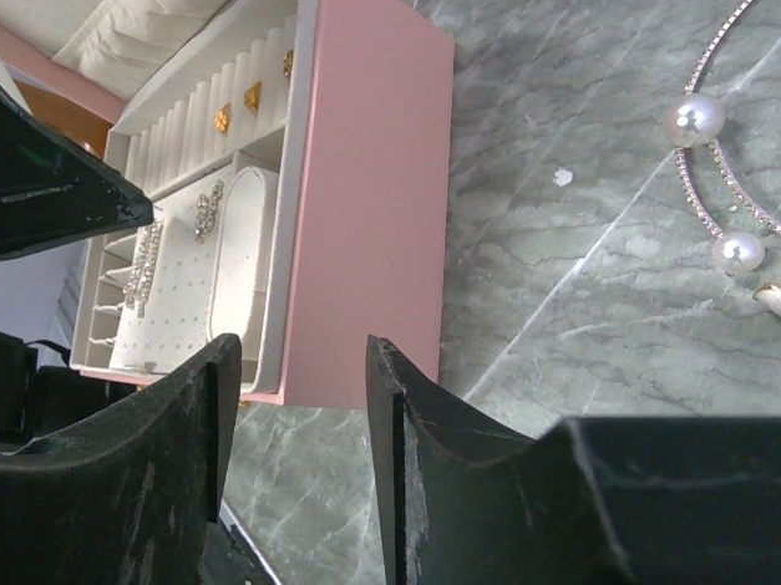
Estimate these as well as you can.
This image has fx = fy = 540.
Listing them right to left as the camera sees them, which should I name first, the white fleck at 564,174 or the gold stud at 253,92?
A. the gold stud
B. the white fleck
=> B
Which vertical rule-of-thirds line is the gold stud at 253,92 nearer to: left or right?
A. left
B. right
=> A
